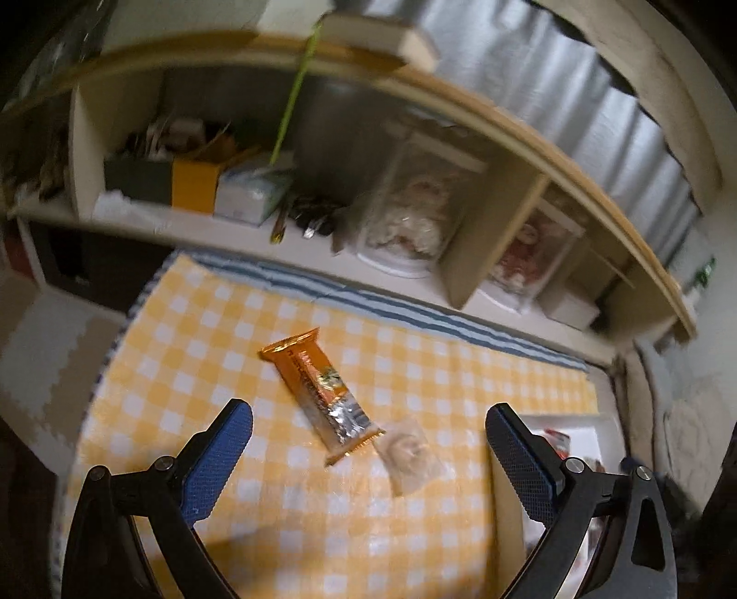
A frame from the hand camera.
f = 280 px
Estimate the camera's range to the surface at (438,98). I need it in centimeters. 21.3 centimeters
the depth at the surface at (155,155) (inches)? 11.7 inches
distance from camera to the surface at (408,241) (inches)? 16.3 inches
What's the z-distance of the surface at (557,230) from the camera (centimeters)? 39.1 centimeters
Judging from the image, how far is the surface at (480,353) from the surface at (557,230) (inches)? 9.9 inches
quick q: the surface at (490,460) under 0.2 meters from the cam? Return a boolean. false
